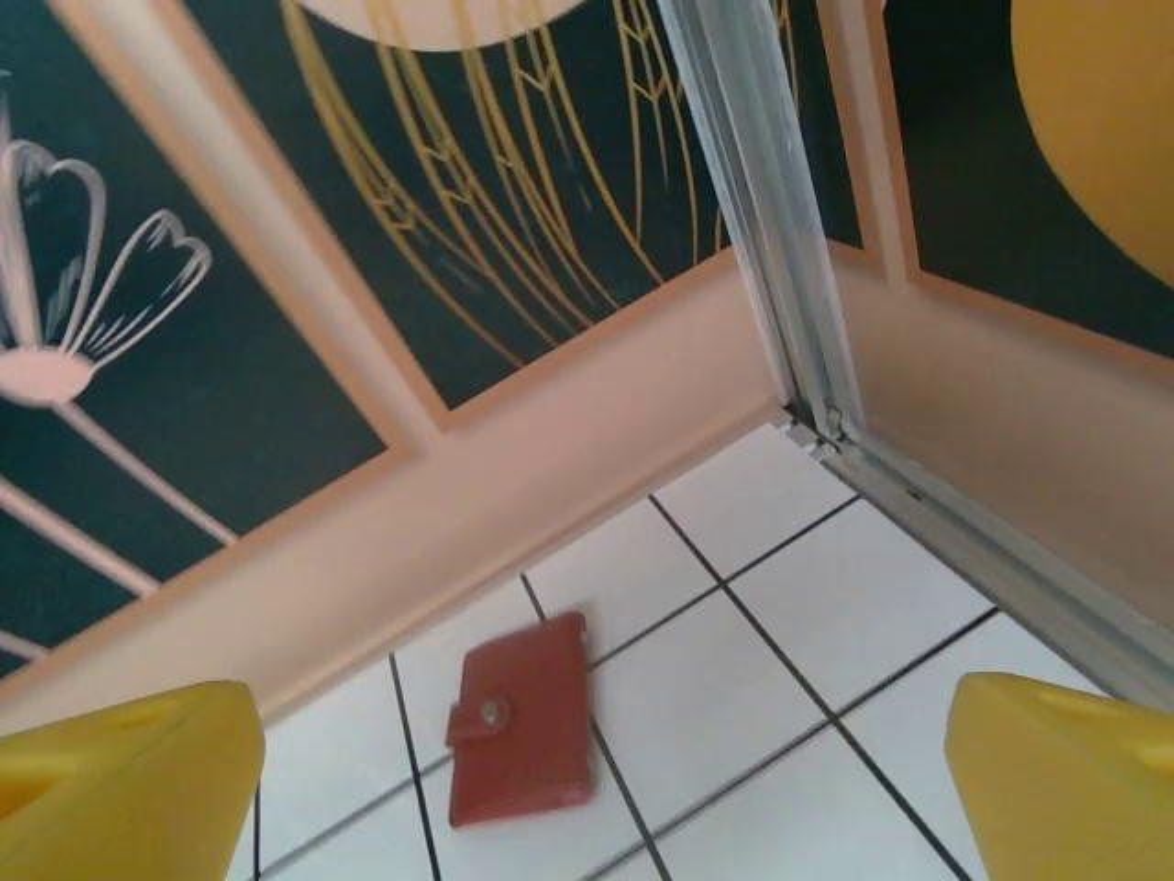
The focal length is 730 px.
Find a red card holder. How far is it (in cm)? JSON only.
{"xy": [520, 724], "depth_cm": 37.9}
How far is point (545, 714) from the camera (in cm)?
37.6
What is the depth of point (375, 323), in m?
0.408
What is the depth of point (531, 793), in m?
0.349
